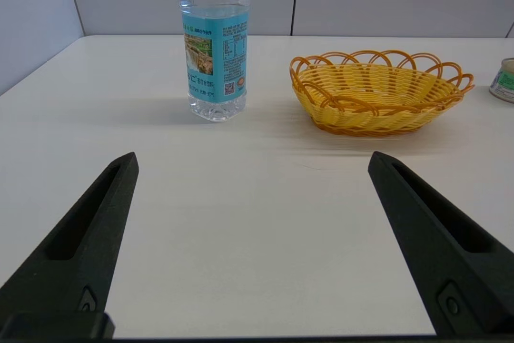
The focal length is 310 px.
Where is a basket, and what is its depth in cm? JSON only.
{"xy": [377, 90], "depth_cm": 36.3}
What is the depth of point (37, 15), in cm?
47.5
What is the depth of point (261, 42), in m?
0.569
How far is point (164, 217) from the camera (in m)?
0.236
